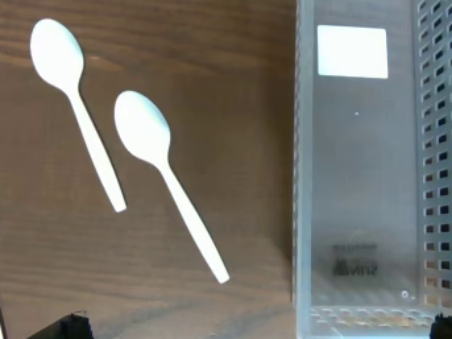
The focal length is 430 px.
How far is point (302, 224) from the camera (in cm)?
25.7
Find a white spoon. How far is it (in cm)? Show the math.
Position in the image: (139, 116)
Edge pixels: (124, 92), (218, 281)
Apparent span = √((218 - 124)² + (281 - 92)²) = 211 px
Actual span ≈ 16.6 cm
Depth = focal length · actual span / apparent span = 430 · 16.6 / 211 = 33.8 cm
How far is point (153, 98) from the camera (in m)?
0.343
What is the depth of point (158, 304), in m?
0.322
